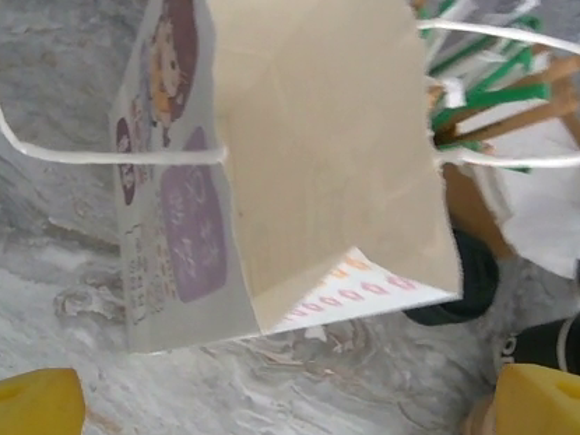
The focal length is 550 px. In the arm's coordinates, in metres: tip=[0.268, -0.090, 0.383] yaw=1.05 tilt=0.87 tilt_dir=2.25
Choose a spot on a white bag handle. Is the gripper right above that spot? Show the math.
White bag handle: pixel (211, 155)
Going straight down, the gripper lands at: (97, 388)
Gap right in the image ≈ 0.010 m
Gap up in the image ≈ 0.087 m
Image right, in the arm's axes = (cos(yaw), sin(yaw)) = (cos(1.05), sin(1.05)) = (0.498, 0.867)
Image up, in the arm's axes = (-sin(yaw), cos(yaw)) = (-0.867, 0.498)
Move = gap right × image right + gap up × image up = 0.010 × (0.498, 0.867) + 0.087 × (-0.867, 0.498) = (-0.070, 0.052) m
New position = tip + move = (0.268, -0.090) + (-0.070, 0.052) = (0.198, -0.038) m
Length of the move = √((-0.070)² + 0.052²) = 0.087 m
Lined up (within 0.02 m)? 0.087 ≥ 0.02, so no
